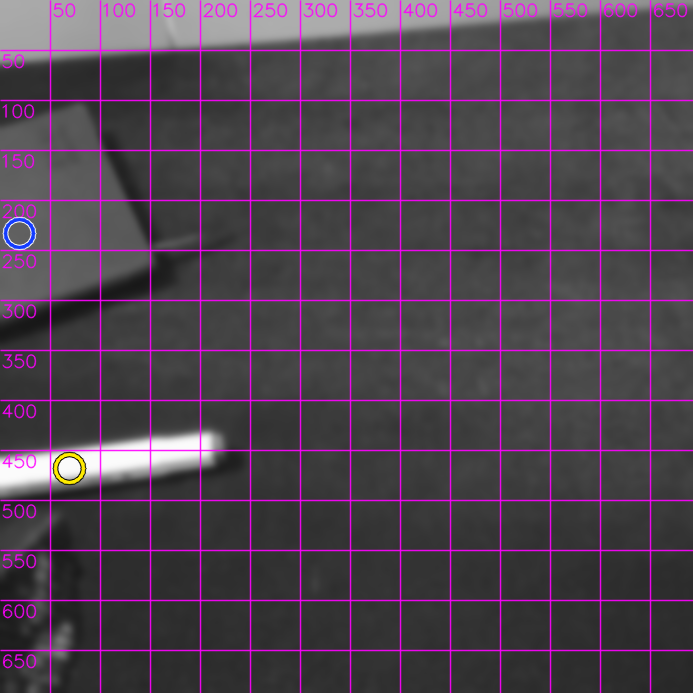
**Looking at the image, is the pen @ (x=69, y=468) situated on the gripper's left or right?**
left

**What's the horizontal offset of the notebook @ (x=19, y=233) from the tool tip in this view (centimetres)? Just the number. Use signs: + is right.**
-20.8

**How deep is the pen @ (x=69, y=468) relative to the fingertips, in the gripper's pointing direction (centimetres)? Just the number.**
25.5

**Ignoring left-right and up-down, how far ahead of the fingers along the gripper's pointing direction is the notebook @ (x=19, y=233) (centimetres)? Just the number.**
39.2

